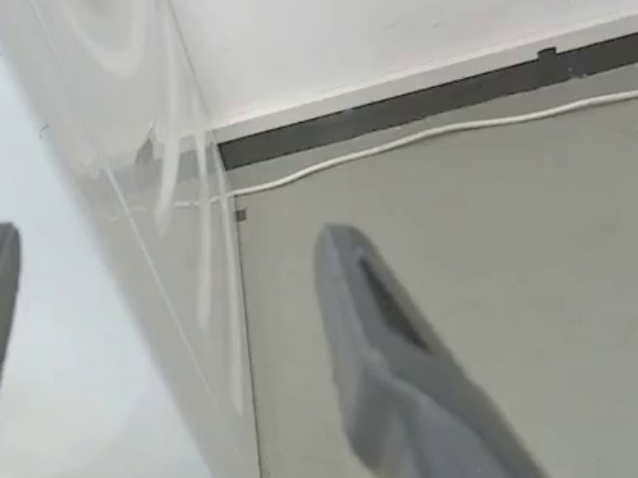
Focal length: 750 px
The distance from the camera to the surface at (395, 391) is 88 millimeters.
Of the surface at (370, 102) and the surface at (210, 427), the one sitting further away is the surface at (370, 102).
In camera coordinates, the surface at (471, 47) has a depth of 897 millimeters.
